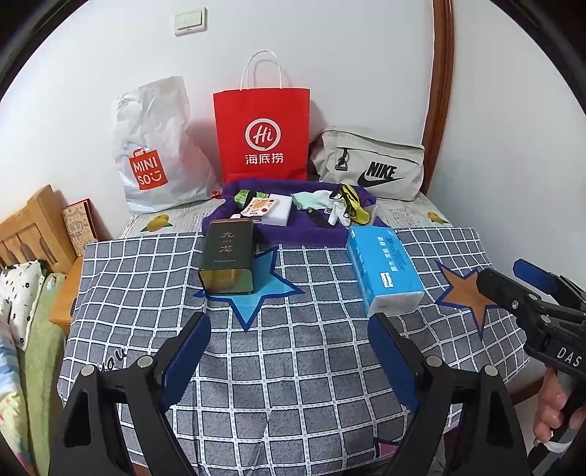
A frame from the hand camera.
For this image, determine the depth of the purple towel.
About 411 mm
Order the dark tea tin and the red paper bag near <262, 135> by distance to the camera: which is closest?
The dark tea tin
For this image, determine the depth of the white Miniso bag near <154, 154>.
About 389 mm
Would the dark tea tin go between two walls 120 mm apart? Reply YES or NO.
YES
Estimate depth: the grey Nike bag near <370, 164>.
About 539 mm
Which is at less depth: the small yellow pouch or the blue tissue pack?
The blue tissue pack
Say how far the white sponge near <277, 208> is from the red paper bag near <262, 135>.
About 202 mm
